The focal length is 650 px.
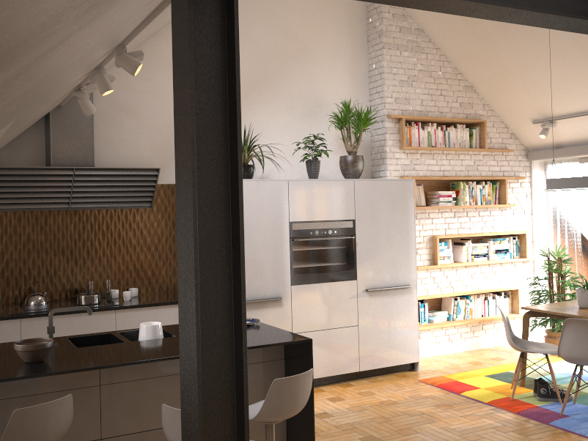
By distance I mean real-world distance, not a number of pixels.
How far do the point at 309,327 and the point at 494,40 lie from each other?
12.0 ft

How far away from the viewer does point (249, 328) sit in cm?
440

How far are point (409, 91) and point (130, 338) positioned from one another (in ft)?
14.7

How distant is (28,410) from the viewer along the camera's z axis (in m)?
2.86

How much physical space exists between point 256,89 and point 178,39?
5211 millimetres

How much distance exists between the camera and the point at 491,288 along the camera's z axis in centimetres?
796

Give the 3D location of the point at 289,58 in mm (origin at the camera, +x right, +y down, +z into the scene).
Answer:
(-44, -1760, 6989)

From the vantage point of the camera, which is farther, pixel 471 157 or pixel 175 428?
pixel 471 157

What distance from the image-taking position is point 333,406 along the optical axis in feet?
18.6

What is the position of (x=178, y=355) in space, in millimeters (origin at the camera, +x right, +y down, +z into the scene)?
(-641, 749, 3606)

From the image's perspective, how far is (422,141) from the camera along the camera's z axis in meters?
7.54

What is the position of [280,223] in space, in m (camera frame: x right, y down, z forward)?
(-0.13, 0.03, 6.05)

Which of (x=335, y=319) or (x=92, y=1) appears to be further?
(x=335, y=319)

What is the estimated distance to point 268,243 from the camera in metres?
5.99

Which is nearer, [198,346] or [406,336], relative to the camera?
[198,346]

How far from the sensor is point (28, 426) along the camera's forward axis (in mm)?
2876

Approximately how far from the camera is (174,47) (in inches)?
66.4

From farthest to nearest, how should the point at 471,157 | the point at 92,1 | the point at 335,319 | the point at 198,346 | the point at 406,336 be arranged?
the point at 471,157, the point at 406,336, the point at 335,319, the point at 198,346, the point at 92,1

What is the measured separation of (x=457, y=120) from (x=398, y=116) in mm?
872

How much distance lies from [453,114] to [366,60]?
124 centimetres

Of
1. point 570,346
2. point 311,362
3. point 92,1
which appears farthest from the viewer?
point 570,346

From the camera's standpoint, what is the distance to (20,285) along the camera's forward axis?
5.68 m

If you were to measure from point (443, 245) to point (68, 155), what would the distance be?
4376 millimetres
